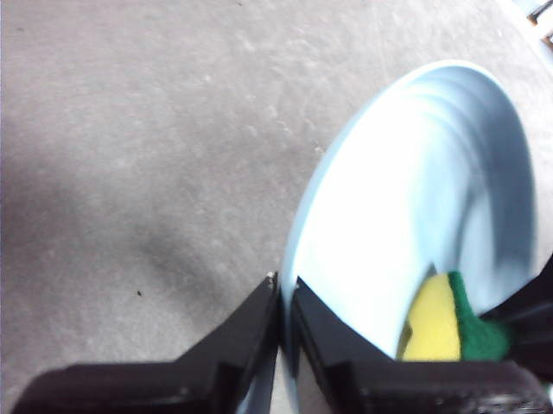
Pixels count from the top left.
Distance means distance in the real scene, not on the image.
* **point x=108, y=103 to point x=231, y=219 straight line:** 145 mm
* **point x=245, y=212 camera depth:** 356 mm
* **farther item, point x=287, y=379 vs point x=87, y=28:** point x=87, y=28
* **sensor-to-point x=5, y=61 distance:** 316 mm
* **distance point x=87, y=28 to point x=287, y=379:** 374 mm
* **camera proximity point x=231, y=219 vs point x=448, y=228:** point x=448, y=228
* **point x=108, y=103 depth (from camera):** 341 mm
